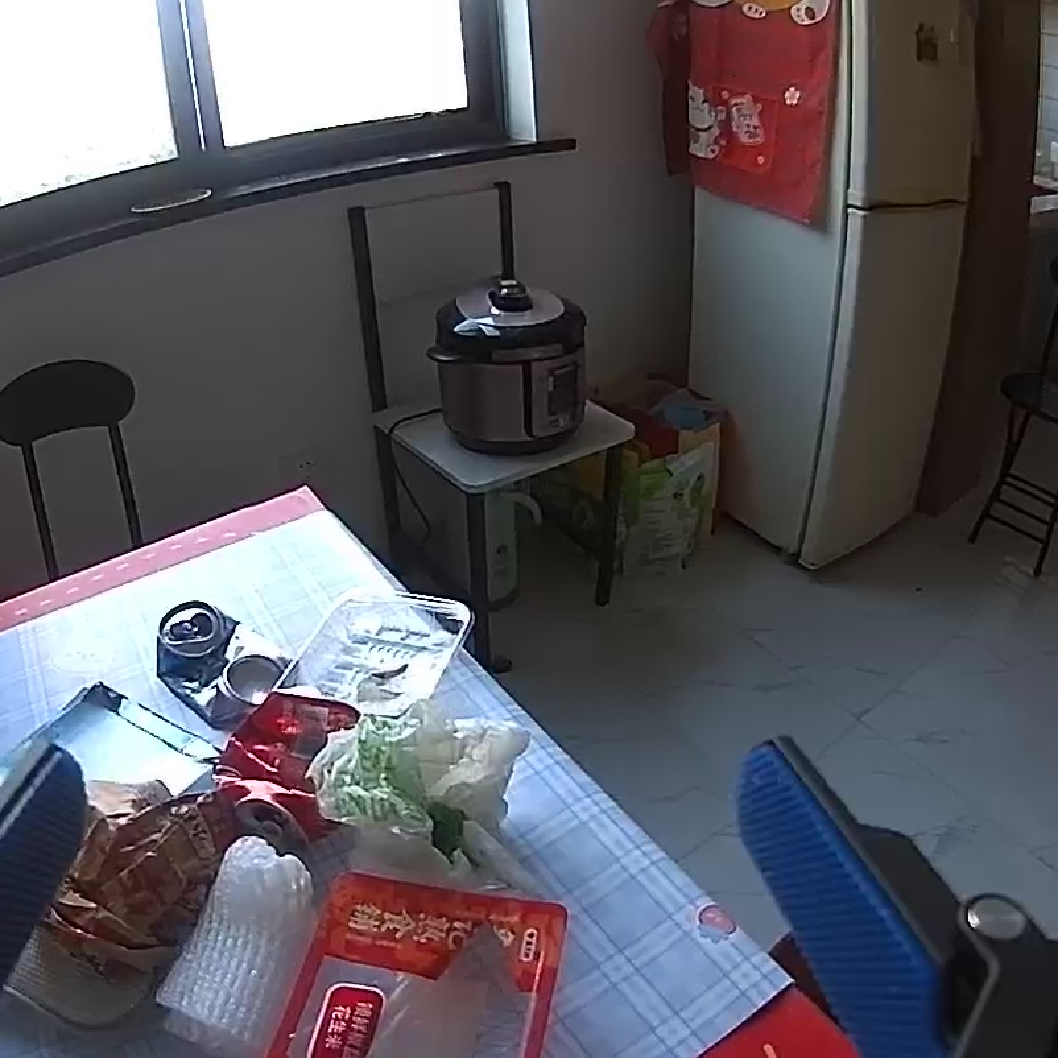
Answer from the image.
**Question:** Which way must the red peanut packet at [410, 1032] move to reach the fridge at [821, 330], left or right?
**Answer:** Right

**Question:** To get to the fridge at [821, 330] in this view, which way must the pressure cooker at [505, 354] slide, left or right?
**Answer:** Right

**Question:** From what you can see, is the pressure cooker at [505, 354] narrow enough to fit between fingers opened to 200 millimetres?
**Answer:** No

